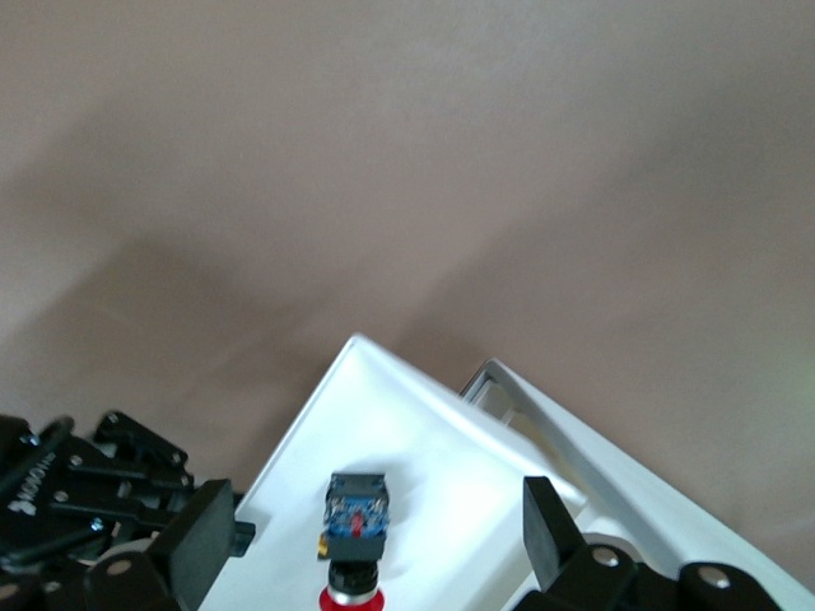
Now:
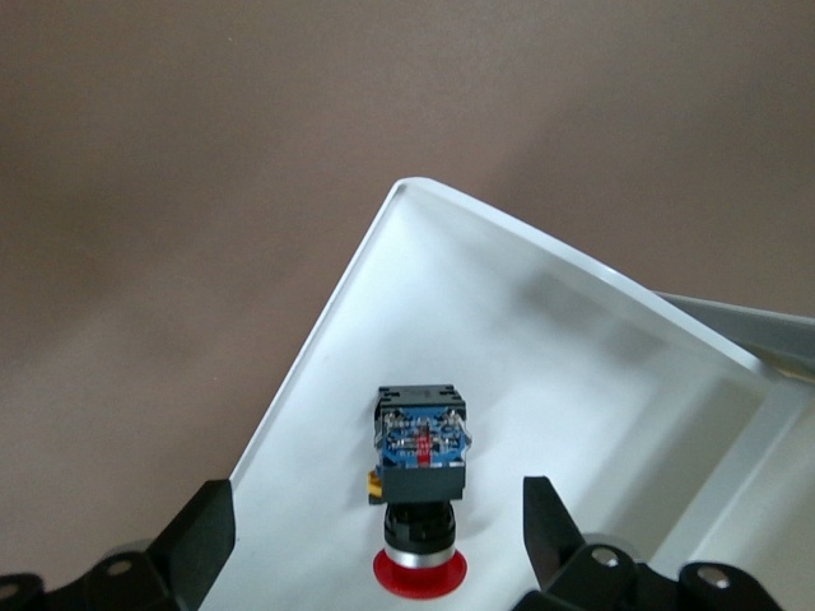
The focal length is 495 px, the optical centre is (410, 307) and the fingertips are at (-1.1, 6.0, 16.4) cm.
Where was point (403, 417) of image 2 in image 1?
[344, 503]
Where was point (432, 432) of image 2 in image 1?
[362, 515]
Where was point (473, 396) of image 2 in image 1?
[397, 483]
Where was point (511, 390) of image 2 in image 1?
[423, 482]
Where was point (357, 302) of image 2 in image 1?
[320, 414]
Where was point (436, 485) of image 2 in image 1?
[364, 549]
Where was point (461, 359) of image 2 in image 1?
[391, 456]
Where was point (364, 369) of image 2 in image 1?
[323, 460]
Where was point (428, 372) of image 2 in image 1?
[367, 464]
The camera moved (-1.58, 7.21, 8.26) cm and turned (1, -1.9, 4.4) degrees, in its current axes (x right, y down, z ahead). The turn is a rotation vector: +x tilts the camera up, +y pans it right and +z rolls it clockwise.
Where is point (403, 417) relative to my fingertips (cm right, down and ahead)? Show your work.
Same point in image 1: (344, 503)
Lens distortion: small
Without the rotation = (344, 503) rotated by (-1, 1.9, -4.4) degrees = (376, 516)
Disparity in y = 516 - 417 = 99 px
Pixels from centre = 516 - 307 = 209 px
Depth = (focal length · move down - pixels from centre · move ahead) / disparity = (495 · 7.21 - 209 · 8.26) / 99 = (3568.95 - 1726.34) / 99 = 1842.61 / 99 = 18.6 cm
Right of the camera = (x - centre x) · depth / focal length = (403 - 410) · 18.6 / 495 = -0.3 cm
Down from the camera = (y - centre y) · depth / focal length = (417 - 307) · 18.6 / 495 = 4.1 cm
From the fingertips = (right, down, depth) - fingertips = (-0.3, 4.1, 18.6) - (-1.1, 6.0, 16.4) = (0.8, -1.9, 2.2) cm
Between the fingers? no
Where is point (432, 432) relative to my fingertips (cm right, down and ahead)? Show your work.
Same point in image 1: (362, 515)
Lens distortion: small
Without the rotation = (362, 515) rotated by (-1, 1.9, -4.4) degrees = (395, 527)
Disparity in y = 527 - 432 = 95 px
Pixels from centre = 527 - 307 = 220 px
Depth = (focal length · move down - pixels from centre · move ahead) / disparity = (495 · 7.21 - 220 · 8.26) / 95 = (3568.95 - 1817.2) / 95 = 1751.75 / 95 = 18.4 cm
Right of the camera = (x - centre x) · depth / focal length = (432 - 410) · 18.4 / 495 = 0.8 cm
Down from the camera = (y - centre y) · depth / focal length = (432 - 307) · 18.4 / 495 = 4.6 cm
From the fingertips = (right, down, depth) - fingertips = (0.8, 4.6, 18.4) - (-1.1, 6.0, 16.4) = (1.9, -1.4, 2.0) cm
Between the fingers? no
